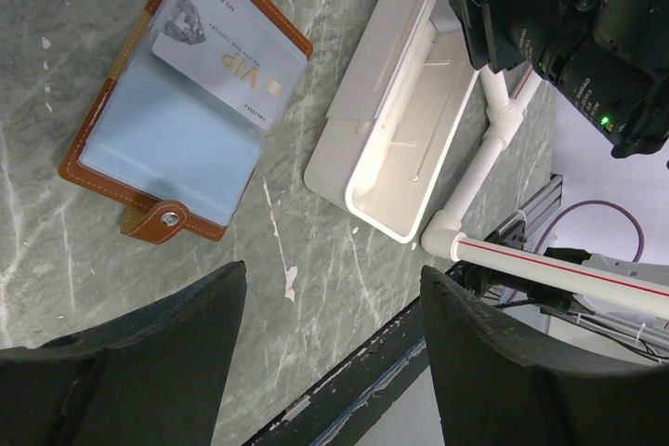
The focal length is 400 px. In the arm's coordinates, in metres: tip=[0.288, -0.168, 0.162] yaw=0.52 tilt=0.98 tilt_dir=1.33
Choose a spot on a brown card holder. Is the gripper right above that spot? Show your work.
Brown card holder: at (156, 218)
Going straight down, the gripper lands at: (185, 217)
Error right in the image ≈ -0.015 m
Error up in the image ≈ 0.002 m
Image right, in the arm's axes = (cos(yaw), sin(yaw)) = (cos(0.52), sin(0.52)) = (0.868, 0.497)
Image up, in the arm's axes = (-sin(yaw), cos(yaw)) = (-0.497, 0.868)
Move = error right * image right + error up * image up = -0.015 * (0.868, 0.497) + 0.002 * (-0.497, 0.868) = (-0.014, -0.006) m
Target = tip + move = (0.288, -0.168) + (-0.014, -0.006) = (0.274, -0.174) m
Length of the move = sqrt((-0.014)^2 + (-0.006)^2) = 0.015 m
Lined up (within 0.02 m)? 0.015 < 0.02, so yes
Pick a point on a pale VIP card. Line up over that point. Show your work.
Pale VIP card: at (219, 42)
Going straight down, the gripper lands at: (185, 217)
Error right in the image ≈ 0.033 m
Error up in the image ≈ 0.101 m
Image right, in the arm's axes = (cos(yaw), sin(yaw)) = (cos(0.52), sin(0.52)) = (0.868, 0.497)
Image up, in the arm's axes = (-sin(yaw), cos(yaw)) = (-0.497, 0.868)
Move = error right * image right + error up * image up = 0.033 * (0.868, 0.497) + 0.101 * (-0.497, 0.868) = (-0.022, 0.104) m
Target = tip + move = (0.288, -0.168) + (-0.022, 0.104) = (0.266, -0.064) m
Length of the move = sqrt((-0.022)^2 + 0.104^2) = 0.106 m
Lined up already (within 0.02 m)? 0.106 >= 0.02, so no
